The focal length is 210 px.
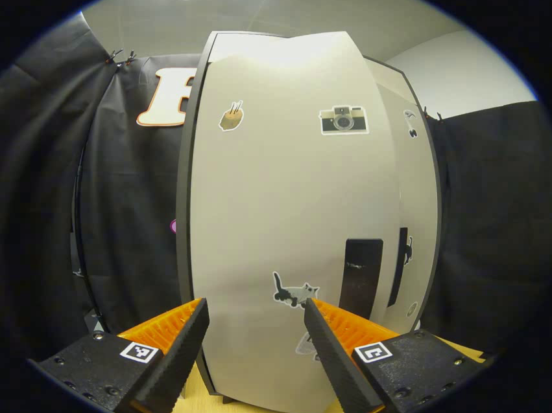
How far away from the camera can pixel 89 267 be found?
0.438 metres

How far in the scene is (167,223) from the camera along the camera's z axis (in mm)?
575

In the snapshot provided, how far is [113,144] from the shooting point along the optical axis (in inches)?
19.94

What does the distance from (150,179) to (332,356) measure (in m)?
0.669

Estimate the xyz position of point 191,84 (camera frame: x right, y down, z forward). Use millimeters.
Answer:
(-289, -499, 573)

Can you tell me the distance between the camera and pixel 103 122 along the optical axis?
18.83 inches

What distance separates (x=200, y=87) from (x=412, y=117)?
1.375ft

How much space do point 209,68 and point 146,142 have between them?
41.3 cm

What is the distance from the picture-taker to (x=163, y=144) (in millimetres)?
565

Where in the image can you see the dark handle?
[360, 276]

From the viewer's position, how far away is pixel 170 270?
574 millimetres

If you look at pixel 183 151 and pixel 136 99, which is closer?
pixel 183 151

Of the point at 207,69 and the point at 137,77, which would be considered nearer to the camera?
the point at 207,69

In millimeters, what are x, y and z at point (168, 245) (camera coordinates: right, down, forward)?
(-333, 137, 576)

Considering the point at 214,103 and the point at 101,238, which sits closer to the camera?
the point at 214,103

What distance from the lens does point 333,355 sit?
0.074 m

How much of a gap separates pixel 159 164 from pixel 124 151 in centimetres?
14.7

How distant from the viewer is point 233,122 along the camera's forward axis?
250 mm
